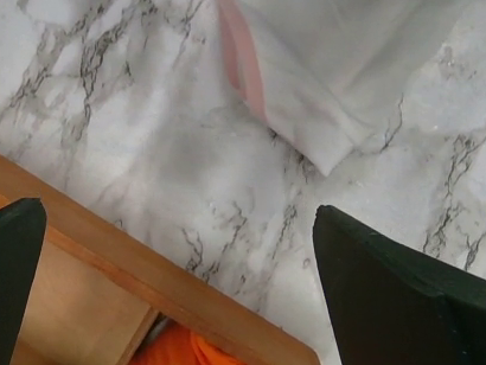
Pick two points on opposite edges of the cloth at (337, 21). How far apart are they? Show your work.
Real size: about 11.9 cm
Endpoints: (221, 21), (454, 21)
Size in pixels = 454 - 221 = 233 px
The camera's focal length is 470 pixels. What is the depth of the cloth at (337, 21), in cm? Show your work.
Depth = focal length * real size / size in pixels = 470 * 11.9 / 233 = 24.0 cm
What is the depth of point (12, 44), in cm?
26.1
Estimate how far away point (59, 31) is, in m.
0.257
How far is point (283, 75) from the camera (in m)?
0.245
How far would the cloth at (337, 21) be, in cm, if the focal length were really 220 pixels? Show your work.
Depth = focal length * real size / size in pixels = 220 * 11.9 / 233 = 11.2 cm
